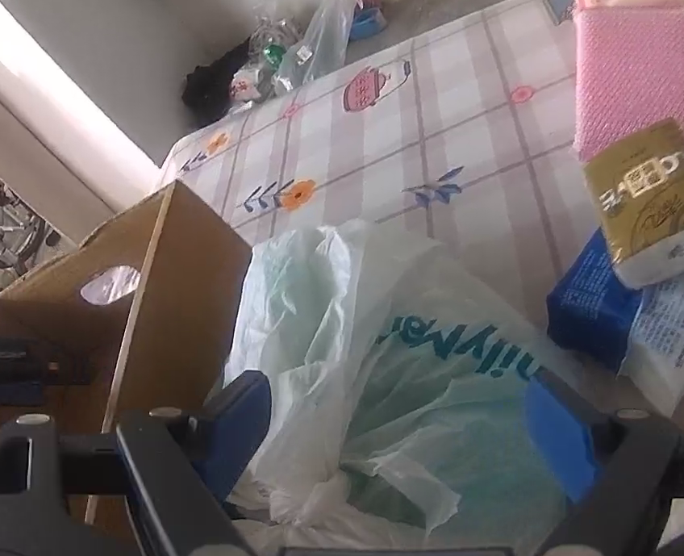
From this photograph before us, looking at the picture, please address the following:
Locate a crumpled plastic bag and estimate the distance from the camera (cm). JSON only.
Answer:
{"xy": [388, 388], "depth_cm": 25.6}

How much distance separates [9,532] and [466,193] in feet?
1.321

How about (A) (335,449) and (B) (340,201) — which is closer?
(A) (335,449)

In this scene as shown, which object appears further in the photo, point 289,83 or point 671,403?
point 289,83

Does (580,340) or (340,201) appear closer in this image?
(580,340)

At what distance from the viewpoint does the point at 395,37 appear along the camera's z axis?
1673 mm

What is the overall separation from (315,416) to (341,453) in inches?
0.75

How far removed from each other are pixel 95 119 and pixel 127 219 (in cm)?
135.0

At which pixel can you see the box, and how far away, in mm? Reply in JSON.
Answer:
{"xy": [178, 267], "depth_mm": 391}

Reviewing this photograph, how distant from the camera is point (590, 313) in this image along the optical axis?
0.890 ft

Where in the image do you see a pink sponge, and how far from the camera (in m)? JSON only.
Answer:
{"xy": [638, 73], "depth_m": 0.325}

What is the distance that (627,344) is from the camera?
254 mm

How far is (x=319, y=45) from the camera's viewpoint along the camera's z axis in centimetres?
160.2

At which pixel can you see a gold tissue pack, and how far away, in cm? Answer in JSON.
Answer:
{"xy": [658, 202], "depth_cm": 24.0}

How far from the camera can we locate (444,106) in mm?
504

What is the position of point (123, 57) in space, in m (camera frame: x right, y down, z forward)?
(-0.691, -0.668, 1.701)

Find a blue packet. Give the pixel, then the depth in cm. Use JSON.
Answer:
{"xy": [590, 299], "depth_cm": 27.3}

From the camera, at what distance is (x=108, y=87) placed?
1.629 m

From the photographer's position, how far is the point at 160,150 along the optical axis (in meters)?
1.767

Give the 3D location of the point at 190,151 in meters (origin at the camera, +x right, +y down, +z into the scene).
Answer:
(-0.202, -0.165, 0.771)

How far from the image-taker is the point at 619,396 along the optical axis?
10.38 inches

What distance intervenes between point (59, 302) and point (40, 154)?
1401mm
